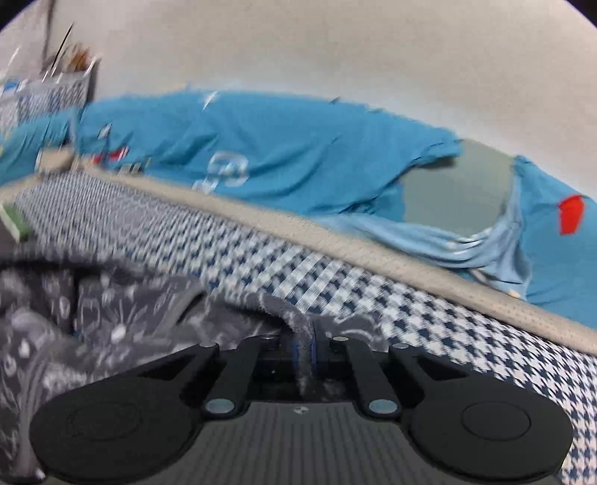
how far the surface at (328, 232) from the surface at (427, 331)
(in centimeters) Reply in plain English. distance from the surface at (328, 232) to the surface at (427, 331) is roughly 15.7 cm
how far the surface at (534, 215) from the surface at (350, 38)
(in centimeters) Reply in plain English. distance from the surface at (534, 215) to the surface at (350, 38) is roughly 34.8 cm
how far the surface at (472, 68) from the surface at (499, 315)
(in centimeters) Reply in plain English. distance from the surface at (472, 68) to the surface at (499, 315) is roughly 32.4 cm
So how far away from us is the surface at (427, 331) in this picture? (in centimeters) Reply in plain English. Seen from the camera, the surface at (427, 331) lies at a depth of 23.0 cm.
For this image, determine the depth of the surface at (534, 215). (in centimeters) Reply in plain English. From where the picture was taken, the surface at (534, 215) is about 23.4 cm away.
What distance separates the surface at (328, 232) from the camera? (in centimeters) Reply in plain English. The surface at (328, 232) lies at roughly 32.0 cm from the camera.
